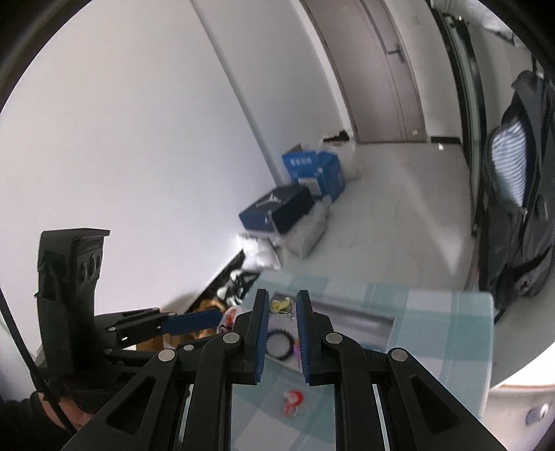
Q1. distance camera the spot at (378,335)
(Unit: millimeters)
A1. 254 mm.

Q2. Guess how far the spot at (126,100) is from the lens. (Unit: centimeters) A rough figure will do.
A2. 59 cm.

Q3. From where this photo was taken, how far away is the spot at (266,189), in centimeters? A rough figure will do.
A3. 131 cm.

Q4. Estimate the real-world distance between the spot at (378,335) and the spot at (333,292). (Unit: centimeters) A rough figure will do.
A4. 11 cm.

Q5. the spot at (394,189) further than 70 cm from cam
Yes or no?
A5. Yes.

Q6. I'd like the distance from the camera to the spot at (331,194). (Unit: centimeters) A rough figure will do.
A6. 136 cm.

